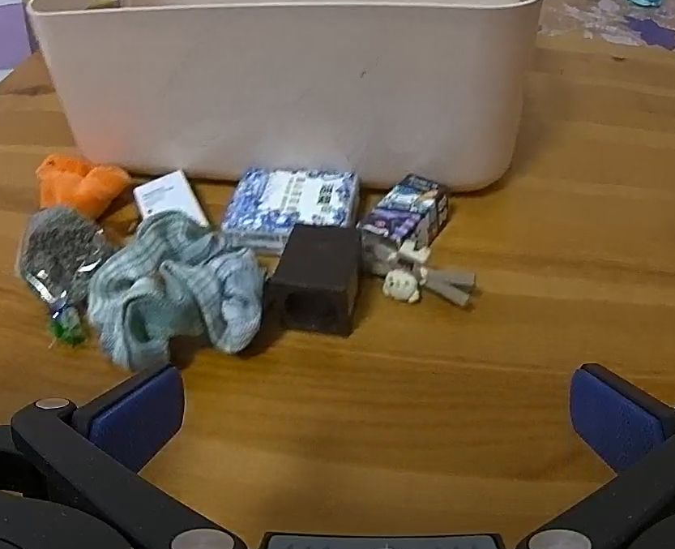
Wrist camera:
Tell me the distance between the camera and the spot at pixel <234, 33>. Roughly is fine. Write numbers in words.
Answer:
Twenty-seven centimetres.
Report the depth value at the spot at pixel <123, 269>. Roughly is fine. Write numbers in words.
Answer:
Twenty-six centimetres.
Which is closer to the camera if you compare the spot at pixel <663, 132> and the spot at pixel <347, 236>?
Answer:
The spot at pixel <347, 236>.
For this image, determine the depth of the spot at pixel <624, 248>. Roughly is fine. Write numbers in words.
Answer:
Thirty centimetres.
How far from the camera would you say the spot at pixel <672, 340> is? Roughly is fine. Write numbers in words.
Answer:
Twenty-six centimetres.
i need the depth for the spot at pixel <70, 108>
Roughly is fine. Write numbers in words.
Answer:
Thirty-three centimetres.
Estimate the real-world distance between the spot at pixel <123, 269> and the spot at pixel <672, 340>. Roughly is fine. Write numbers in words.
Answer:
Twenty-six centimetres.
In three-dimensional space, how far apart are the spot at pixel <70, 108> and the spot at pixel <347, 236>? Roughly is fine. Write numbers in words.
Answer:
Nineteen centimetres.
